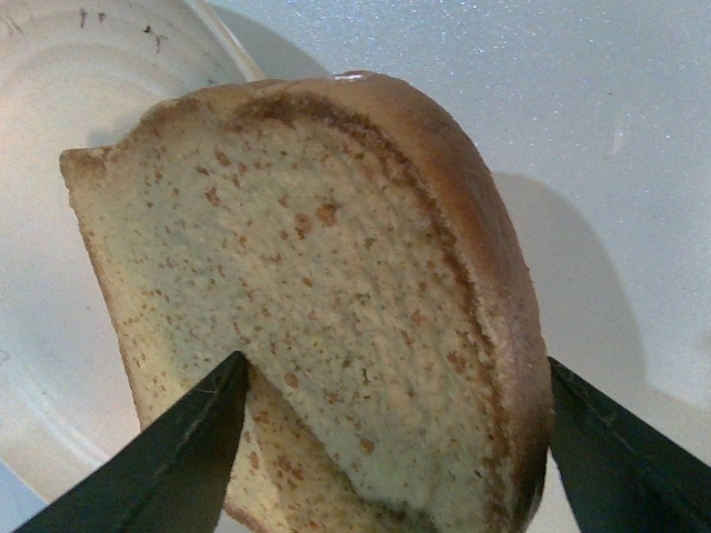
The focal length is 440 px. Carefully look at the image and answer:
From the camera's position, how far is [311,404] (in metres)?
0.092

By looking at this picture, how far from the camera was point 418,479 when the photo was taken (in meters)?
0.078

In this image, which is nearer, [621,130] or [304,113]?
[304,113]

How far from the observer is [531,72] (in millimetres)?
108

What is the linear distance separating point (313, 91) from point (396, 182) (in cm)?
2.0

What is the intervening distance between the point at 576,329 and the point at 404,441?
0.223 feet

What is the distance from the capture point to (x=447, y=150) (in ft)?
0.212

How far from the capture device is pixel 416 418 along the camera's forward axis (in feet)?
0.246

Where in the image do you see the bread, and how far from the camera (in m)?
[332,300], 0.080 m

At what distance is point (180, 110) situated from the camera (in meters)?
0.088

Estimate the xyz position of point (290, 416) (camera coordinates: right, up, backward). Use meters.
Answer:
(-0.014, -0.032, -0.097)

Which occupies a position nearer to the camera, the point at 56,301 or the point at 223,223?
the point at 223,223

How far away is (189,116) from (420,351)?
64mm

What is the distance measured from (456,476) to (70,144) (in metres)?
0.169

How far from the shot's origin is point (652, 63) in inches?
3.89

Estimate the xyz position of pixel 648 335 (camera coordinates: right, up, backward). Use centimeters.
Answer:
(7.6, -1.7, -11.3)

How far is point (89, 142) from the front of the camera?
0.512 ft

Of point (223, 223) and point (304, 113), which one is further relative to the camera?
point (223, 223)
